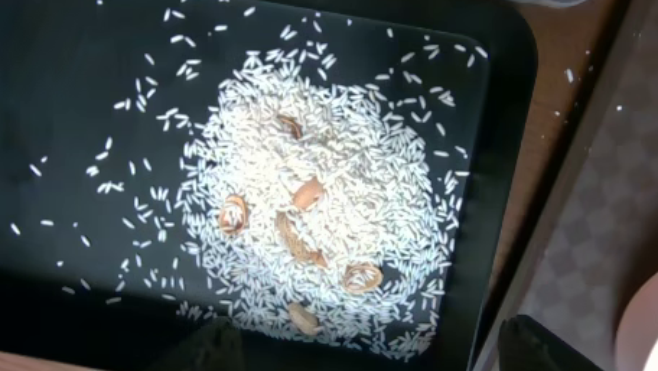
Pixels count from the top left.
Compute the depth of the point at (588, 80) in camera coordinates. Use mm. 211 mm
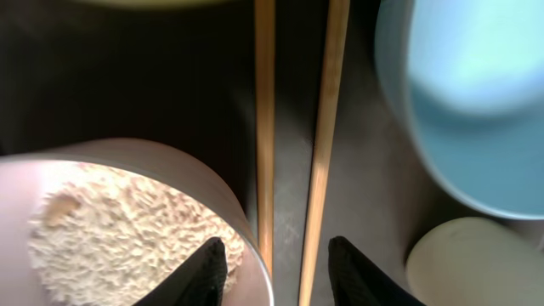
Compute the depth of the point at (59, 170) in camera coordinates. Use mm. 109 mm
